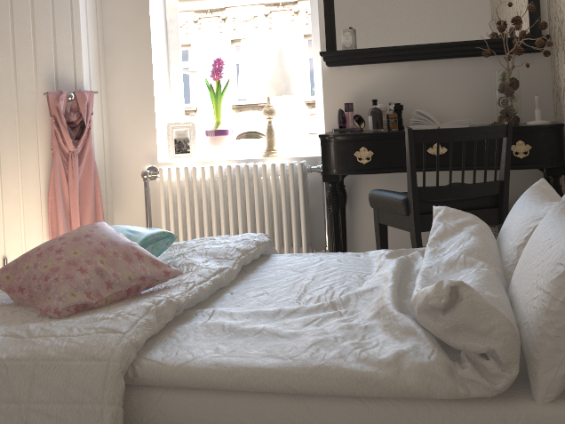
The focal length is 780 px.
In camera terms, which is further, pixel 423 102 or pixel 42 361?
pixel 423 102

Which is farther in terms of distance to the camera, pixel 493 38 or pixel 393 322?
pixel 493 38

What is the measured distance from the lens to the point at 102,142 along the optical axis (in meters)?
4.32

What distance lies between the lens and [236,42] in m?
4.43

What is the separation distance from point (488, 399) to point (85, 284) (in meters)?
0.93

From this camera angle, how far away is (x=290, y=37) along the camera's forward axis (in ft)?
14.3

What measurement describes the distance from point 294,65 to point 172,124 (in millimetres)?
767

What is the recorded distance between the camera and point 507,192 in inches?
126

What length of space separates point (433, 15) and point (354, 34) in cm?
41

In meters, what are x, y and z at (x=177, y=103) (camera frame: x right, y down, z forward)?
(-0.62, -0.63, 4.54)

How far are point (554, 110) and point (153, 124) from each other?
209cm

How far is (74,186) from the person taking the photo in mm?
4050

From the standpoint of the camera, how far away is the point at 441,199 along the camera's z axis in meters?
3.11

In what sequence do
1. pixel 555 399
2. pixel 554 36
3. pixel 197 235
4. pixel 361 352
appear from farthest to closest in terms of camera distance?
1. pixel 197 235
2. pixel 554 36
3. pixel 361 352
4. pixel 555 399

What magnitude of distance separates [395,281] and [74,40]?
8.99 ft

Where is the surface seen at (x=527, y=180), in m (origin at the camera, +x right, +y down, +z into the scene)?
(1.20, -0.16, 3.97)

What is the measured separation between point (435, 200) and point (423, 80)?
3.45 ft

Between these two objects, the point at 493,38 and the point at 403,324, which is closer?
the point at 403,324

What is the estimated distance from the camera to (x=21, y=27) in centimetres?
388

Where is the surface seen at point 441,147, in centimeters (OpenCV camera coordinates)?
(73, -30, 367)

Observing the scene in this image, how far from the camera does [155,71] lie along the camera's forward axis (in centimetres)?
432

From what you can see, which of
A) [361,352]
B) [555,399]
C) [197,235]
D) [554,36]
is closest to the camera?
[555,399]

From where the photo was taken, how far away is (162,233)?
7.75 ft
